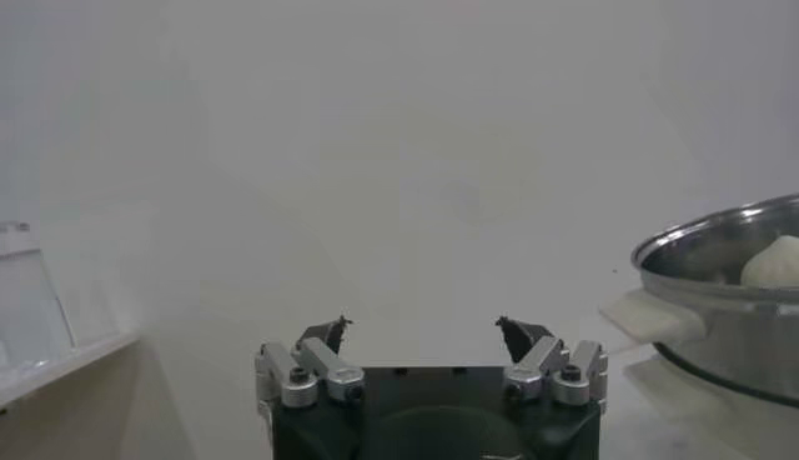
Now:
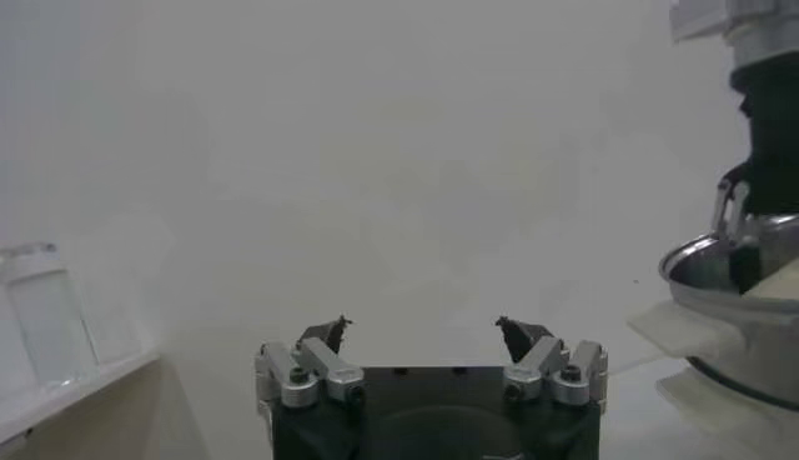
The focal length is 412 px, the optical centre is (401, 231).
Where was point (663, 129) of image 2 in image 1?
[646, 121]
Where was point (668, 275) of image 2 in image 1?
[640, 264]
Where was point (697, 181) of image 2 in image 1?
[677, 174]
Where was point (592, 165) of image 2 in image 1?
[575, 155]
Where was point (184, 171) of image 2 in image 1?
[163, 152]
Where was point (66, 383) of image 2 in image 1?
[41, 364]
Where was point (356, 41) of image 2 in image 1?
[341, 23]
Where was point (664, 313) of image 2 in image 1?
[634, 301]
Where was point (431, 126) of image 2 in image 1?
[415, 112]
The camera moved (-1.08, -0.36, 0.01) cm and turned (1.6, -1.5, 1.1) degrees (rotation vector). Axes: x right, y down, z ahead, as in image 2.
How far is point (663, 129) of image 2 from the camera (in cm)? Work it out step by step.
Match in image 1: (646, 121)
Lens distortion: small
With the camera's turn undone = (646, 121) rotated by (-1.6, 1.5, -1.1) degrees = (657, 127)
Parallax in x = 657 - 663 = -6 px, too small to triangulate
Depth by eye ≈ 61.2 cm
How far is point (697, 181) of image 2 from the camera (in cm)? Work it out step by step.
Match in image 1: (677, 174)
Lens distortion: small
With the camera's turn undone = (677, 174) rotated by (-1.6, 1.5, -1.1) degrees = (691, 179)
Parallax in x = 691 - 697 = -6 px, too small to triangulate
Depth by eye ≈ 62.1 cm
